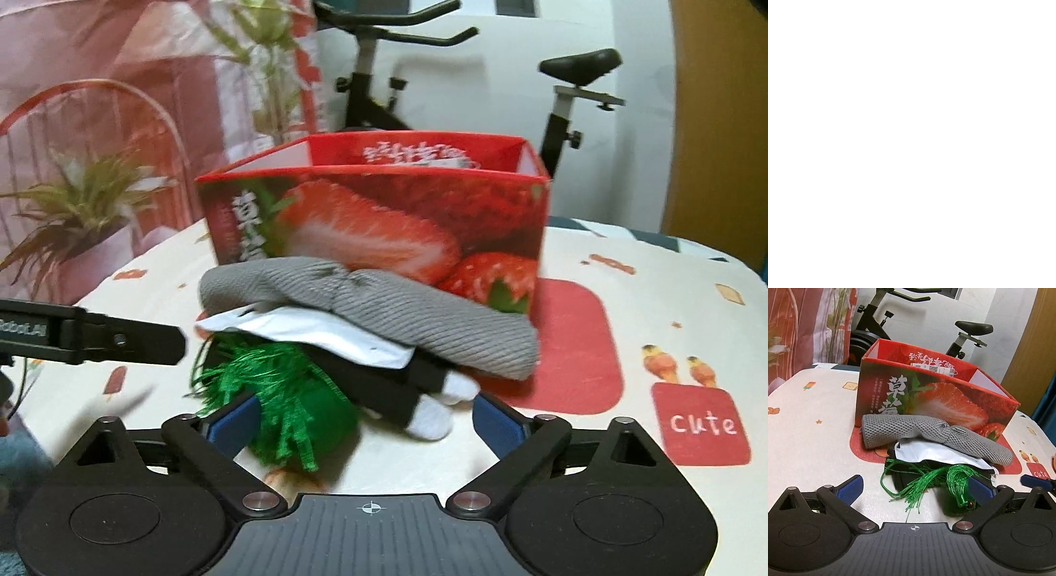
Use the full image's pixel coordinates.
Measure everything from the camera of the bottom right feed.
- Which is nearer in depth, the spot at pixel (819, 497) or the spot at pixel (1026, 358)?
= spot at pixel (819, 497)
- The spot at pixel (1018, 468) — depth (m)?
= 0.325
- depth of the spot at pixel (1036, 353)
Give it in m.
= 0.626
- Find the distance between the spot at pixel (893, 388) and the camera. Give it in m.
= 0.249
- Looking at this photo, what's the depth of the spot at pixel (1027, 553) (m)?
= 0.034
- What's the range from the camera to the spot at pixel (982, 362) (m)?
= 1.056
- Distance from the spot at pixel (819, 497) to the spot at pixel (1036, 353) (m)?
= 1.012
